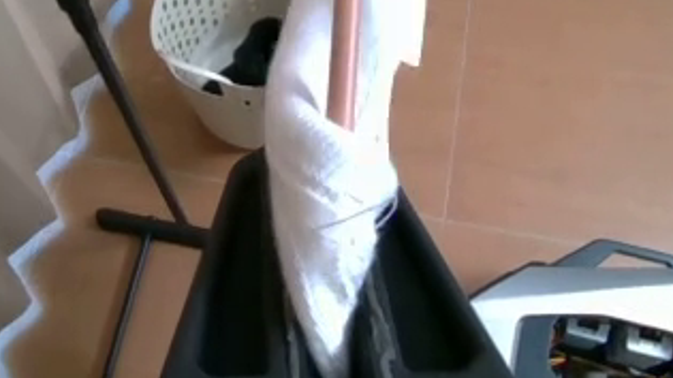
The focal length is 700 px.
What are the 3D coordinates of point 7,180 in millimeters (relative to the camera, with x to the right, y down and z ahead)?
(-599, -16, 1208)

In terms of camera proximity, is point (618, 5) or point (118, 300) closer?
point (118, 300)

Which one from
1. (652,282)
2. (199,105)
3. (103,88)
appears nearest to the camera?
(652,282)

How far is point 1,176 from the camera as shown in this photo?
1188mm

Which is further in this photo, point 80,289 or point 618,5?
point 618,5

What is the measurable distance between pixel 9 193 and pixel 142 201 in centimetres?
30.4

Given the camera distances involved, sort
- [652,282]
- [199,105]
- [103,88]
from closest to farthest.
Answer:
[652,282] < [199,105] < [103,88]

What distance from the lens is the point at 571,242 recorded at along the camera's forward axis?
4.747 feet

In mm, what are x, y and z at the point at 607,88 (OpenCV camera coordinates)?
(579, -217, 1587)

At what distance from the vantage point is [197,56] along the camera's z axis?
1.567 metres

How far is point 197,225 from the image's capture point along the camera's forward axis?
1.450 metres

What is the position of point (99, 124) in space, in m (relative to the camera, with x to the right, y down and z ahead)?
(-0.549, -0.148, 1.560)

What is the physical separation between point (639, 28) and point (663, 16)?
0.209 ft

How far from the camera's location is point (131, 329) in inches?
53.99

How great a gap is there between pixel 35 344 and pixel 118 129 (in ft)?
1.664

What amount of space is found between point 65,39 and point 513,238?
39.05 inches

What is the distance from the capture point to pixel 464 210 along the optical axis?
1.481m

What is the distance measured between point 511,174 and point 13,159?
3.294 ft

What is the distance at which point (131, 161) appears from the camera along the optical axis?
4.982ft

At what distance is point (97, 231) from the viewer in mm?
1456

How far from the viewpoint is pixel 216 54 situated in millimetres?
1621

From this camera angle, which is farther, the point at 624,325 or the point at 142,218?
the point at 142,218

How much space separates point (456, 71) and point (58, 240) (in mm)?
956
